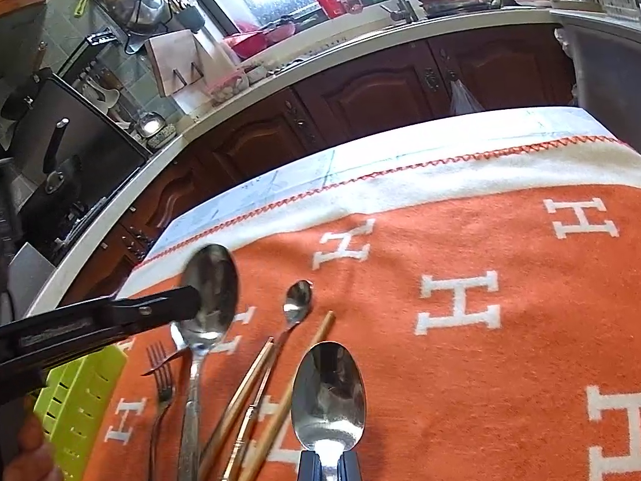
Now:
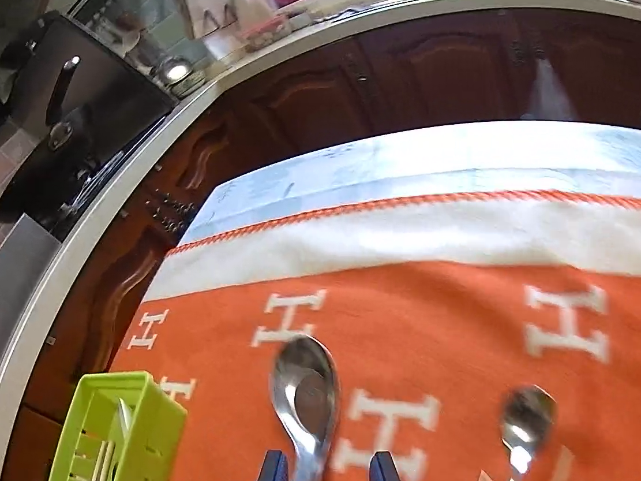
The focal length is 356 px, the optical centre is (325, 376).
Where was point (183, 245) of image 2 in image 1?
[143, 262]
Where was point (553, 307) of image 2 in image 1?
[337, 239]
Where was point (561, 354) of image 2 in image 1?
[333, 262]
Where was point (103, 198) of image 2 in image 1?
[87, 233]
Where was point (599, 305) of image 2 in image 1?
[370, 229]
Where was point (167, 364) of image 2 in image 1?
hidden
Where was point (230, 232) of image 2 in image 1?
[172, 248]
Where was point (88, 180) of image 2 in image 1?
[77, 221]
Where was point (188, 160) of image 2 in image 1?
[157, 203]
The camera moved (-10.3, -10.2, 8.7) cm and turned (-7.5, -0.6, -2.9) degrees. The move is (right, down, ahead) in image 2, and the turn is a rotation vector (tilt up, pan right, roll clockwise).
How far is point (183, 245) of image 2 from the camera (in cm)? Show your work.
In image 1: (143, 262)
Lens distortion: too large to triangulate
Estimated depth ≈ 37.1 cm
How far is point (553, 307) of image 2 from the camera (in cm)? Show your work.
In image 1: (337, 239)
Lens distortion: too large to triangulate
Estimated depth ≈ 15.8 cm
